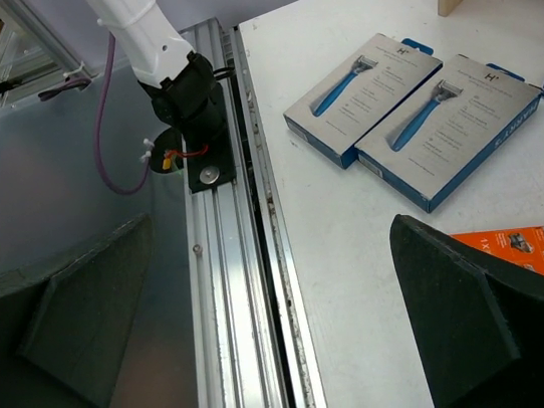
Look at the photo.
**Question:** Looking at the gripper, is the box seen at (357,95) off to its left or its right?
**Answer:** right

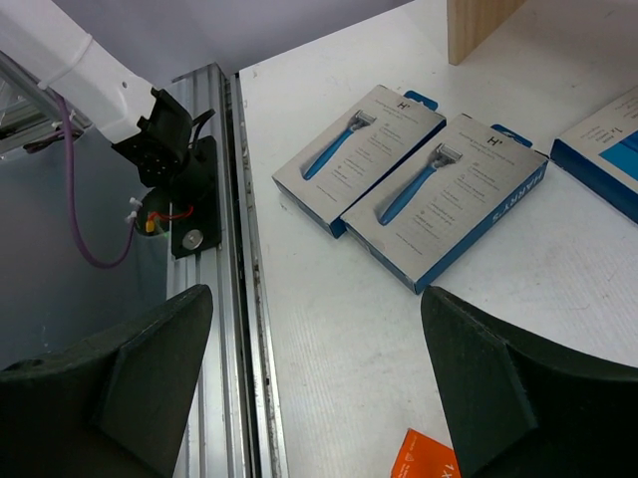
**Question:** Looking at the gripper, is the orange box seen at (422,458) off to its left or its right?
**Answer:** right

